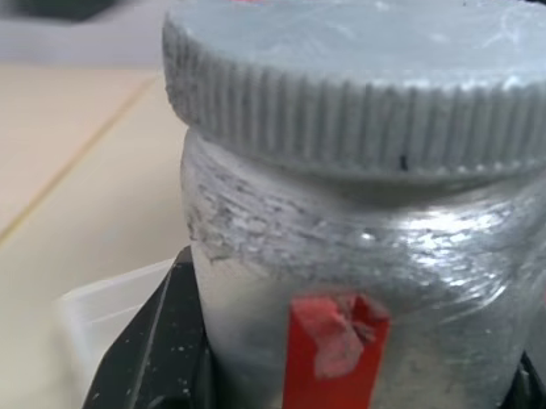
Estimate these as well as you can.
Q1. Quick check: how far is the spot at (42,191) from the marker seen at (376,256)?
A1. Not in view

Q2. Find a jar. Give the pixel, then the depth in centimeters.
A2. (367,297), 5.3 centimeters

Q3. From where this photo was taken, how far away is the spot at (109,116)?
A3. 56.3 centimeters

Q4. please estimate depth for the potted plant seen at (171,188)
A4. Potted plant not visible

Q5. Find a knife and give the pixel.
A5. No knife in view

